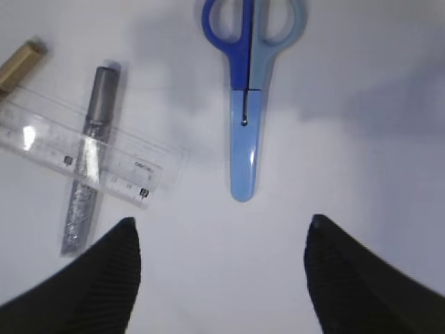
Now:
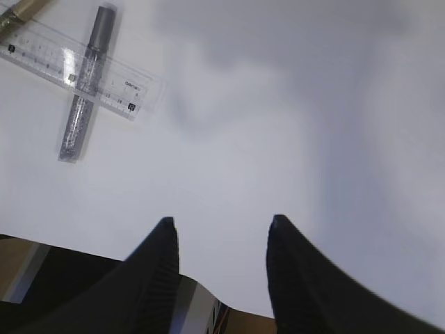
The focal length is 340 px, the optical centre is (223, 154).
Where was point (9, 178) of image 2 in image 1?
[9, 272]
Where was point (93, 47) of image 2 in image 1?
[92, 121]
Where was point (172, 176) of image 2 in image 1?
[201, 270]
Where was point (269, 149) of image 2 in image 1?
hidden
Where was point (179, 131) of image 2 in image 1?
[207, 216]
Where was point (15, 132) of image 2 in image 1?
[11, 220]
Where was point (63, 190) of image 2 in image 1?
hidden
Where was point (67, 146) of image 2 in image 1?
[70, 241]
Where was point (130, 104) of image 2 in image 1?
[142, 190]
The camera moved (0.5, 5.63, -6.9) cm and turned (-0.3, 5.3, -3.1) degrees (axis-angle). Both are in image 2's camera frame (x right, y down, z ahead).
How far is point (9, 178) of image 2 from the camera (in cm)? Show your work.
Same point in image 1: (9, 272)
Lens distortion: small
Corrected for the turn = (9, 272) rotated by (0.3, -5.3, 3.1) degrees = (-44, 264)
Shift in y = 264 − 178 = 86 px
Pixels from centre = 264 − 154 = 110 px
Depth = (focal length × move down − pixels from centre × move ahead) ÷ shift = (340 × 5.63 − 110 × (-6.9)) ÷ 86 = (1914.2 − (-759)) ÷ 86 = 2673.2 ÷ 86 = 31.1 cm
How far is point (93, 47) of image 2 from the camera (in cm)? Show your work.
Same point in image 1: (92, 121)
Lens distortion: small
Corrected for the turn = (92, 121) rotated by (0.3, -5.3, 3.1) degrees = (57, 110)
Shift in y = 110 − 47 = 63 px
Pixels from centre = 110 − 154 = -44 px
Depth = (focal length × move down − pixels from centre × move ahead) ÷ shift = (340 × 5.63 − (-44) × (-6.9)) ÷ 63 = (1914.2 − 303.6) ÷ 63 = 1610.6 ÷ 63 = 25.6 cm
